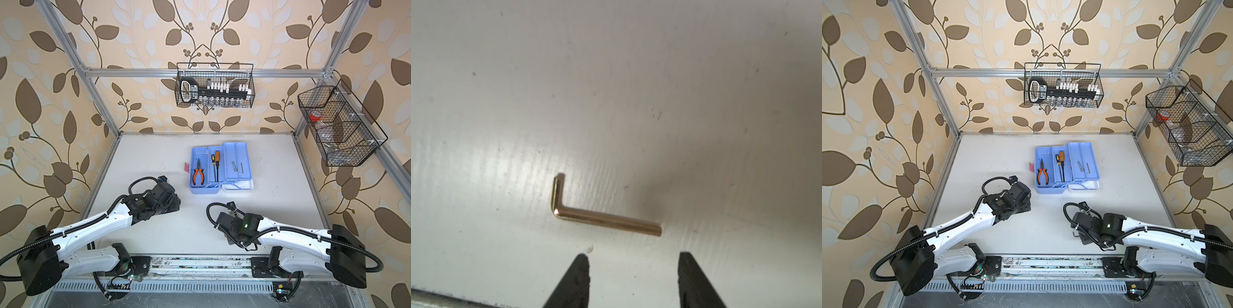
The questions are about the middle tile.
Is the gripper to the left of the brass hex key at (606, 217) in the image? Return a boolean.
false
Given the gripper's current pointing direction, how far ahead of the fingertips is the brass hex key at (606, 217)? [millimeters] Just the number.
41
